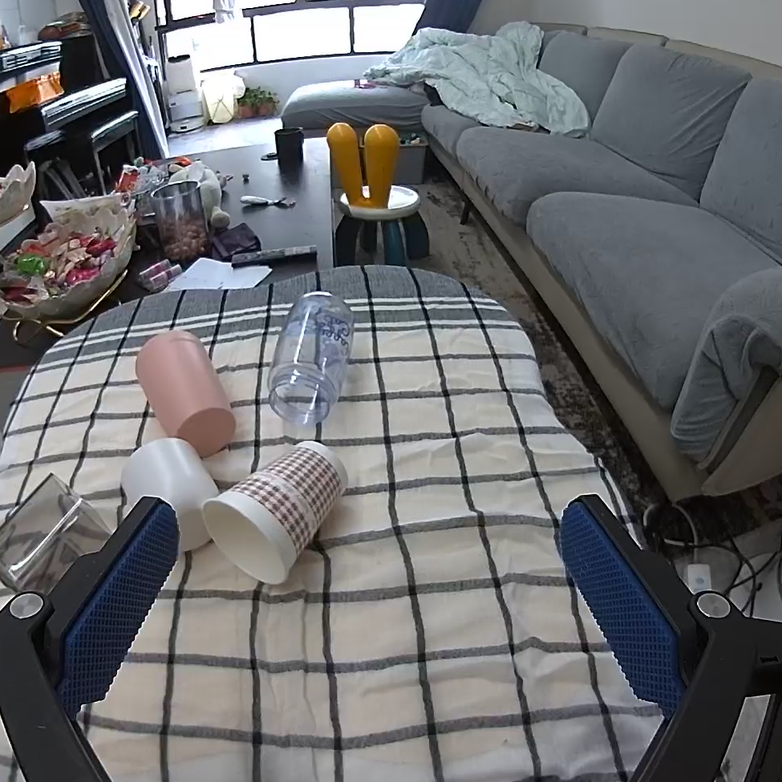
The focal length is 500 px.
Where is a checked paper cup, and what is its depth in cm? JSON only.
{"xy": [265, 520], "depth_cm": 28.4}
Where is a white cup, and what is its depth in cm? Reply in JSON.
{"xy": [168, 469], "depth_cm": 32.0}
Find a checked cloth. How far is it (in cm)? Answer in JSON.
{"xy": [426, 690], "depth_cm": 25.2}
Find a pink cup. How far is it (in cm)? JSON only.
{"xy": [176, 374], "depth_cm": 39.9}
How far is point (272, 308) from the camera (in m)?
0.58
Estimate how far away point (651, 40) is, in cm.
148.6
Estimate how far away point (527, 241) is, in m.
1.24
